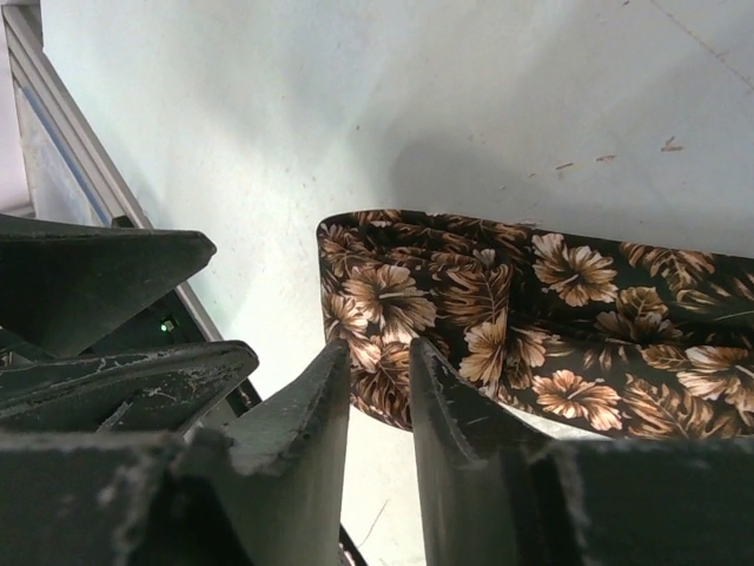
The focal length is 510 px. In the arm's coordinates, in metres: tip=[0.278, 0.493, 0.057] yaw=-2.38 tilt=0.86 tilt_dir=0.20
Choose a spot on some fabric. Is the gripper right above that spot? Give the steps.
Fabric: at (627, 339)
Spot straight below the gripper: (381, 342)
Error right in the picture ≈ 0.055 m
Error up in the picture ≈ 0.006 m
Picture right, in the arm's axes = (cos(yaw), sin(yaw)) = (cos(-2.38), sin(-2.38)) = (-0.724, -0.690)
Picture up, in the arm's axes = (-sin(yaw), cos(yaw)) = (0.690, -0.724)
Move = error right × picture right + error up × picture up = 0.055 × (-0.724, -0.690) + 0.006 × (0.690, -0.724) = (-0.036, -0.042) m
Goal = tip + move = (0.278, 0.493) + (-0.036, -0.042) = (0.242, 0.451) m
Distance to move = √((-0.036)² + (-0.042)²) = 0.055 m
Lined up (within 0.02 m)? 0.055 ≥ 0.02, so no
